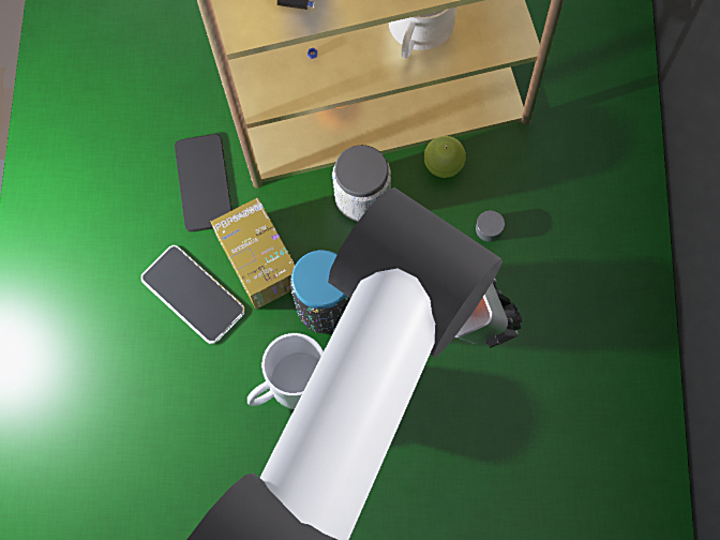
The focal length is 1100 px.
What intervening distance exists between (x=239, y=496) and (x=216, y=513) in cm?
2.2

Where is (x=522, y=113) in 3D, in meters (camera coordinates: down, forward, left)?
(-0.240, 1.688, -0.248)

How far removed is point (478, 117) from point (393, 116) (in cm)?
12.9

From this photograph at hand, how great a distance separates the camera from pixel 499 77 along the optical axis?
1.71m

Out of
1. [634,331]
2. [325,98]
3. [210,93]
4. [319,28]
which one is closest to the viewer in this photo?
[319,28]

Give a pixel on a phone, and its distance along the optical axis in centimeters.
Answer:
[193, 294], 161.7 centimeters

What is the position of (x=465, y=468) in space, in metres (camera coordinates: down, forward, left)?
(0.277, 1.535, -0.147)

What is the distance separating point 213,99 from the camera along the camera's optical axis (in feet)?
5.66

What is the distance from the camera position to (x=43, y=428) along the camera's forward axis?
156.8cm

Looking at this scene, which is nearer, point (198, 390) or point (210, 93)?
point (198, 390)

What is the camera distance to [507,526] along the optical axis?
4.953 ft

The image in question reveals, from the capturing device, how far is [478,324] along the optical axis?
1111mm

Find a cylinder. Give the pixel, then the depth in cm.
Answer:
(490,226), 162.0 cm

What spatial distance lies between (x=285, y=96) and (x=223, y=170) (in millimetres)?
226

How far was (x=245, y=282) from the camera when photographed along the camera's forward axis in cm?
155.8

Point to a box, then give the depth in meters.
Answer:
(255, 252), 1.571 meters

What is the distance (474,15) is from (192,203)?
1.642 ft

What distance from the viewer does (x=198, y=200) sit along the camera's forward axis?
5.455 ft

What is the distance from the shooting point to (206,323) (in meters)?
1.60
